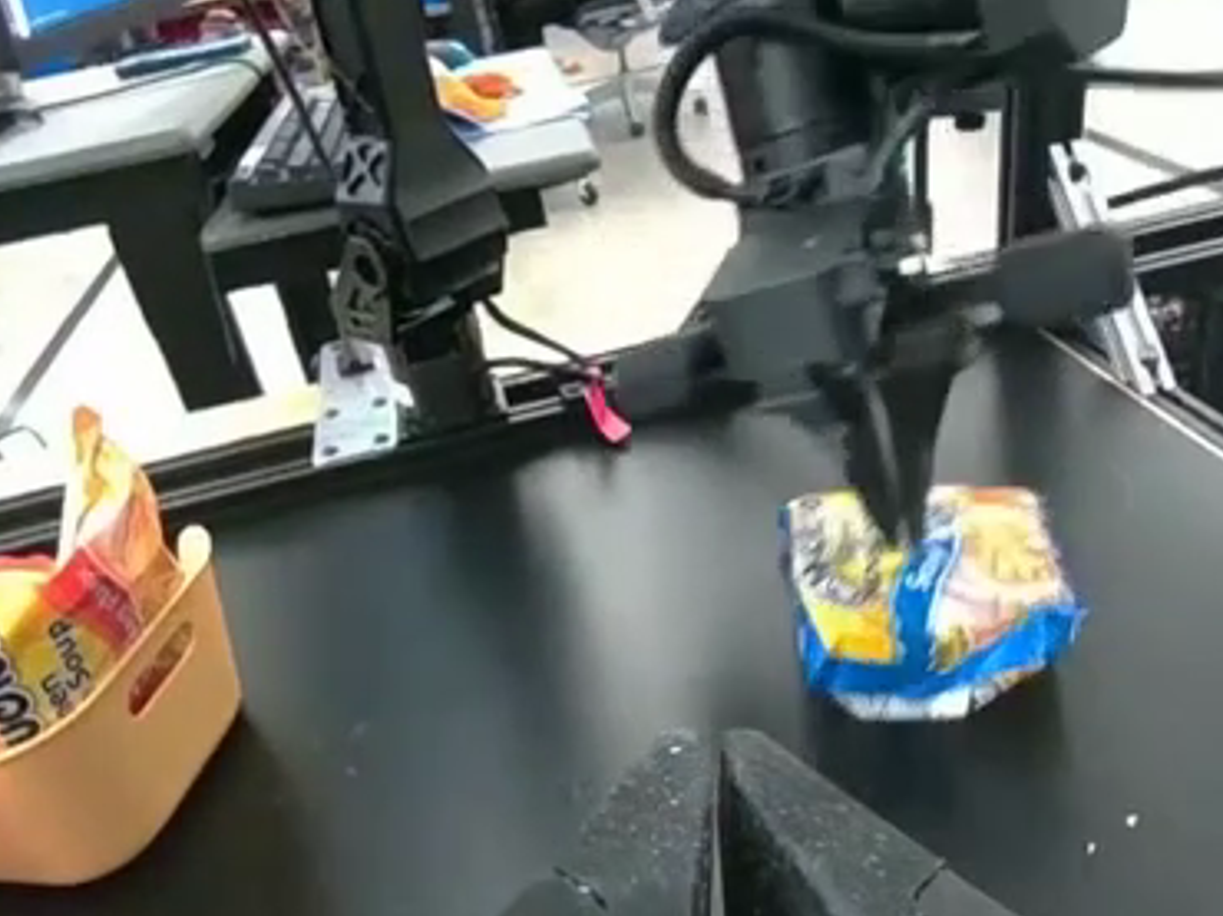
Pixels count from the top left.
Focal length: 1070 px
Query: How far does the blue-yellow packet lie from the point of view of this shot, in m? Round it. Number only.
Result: 0.37
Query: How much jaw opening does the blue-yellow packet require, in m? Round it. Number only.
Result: 0.10
